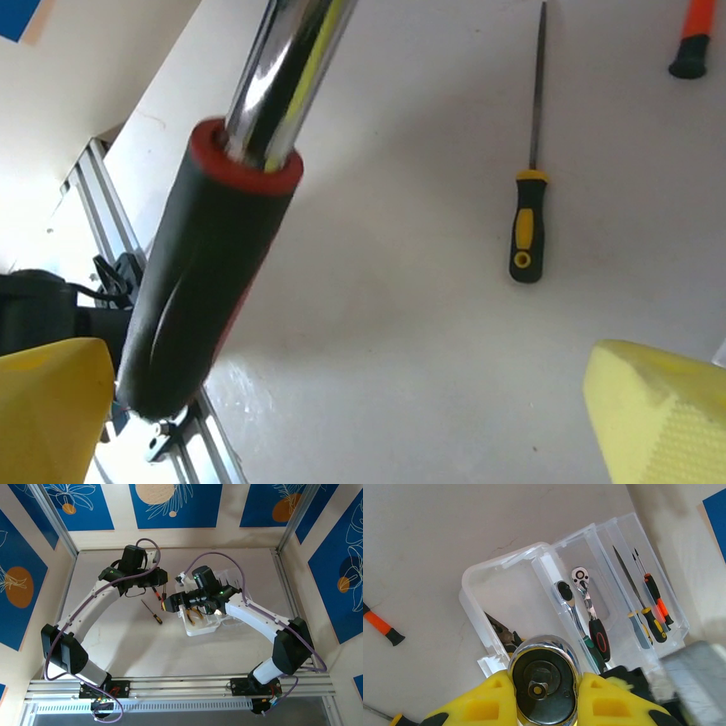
Q: Say whether the yellow-and-black screwdriver at (528, 225) is left of the gripper. Answer in JSON.
A: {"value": false}
Q: How deep is the yellow-and-black screwdriver at (528, 225) relative to the fingertips, in the gripper's pointing direction (millimetres)? Answer in JSON.
A: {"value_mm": 159}
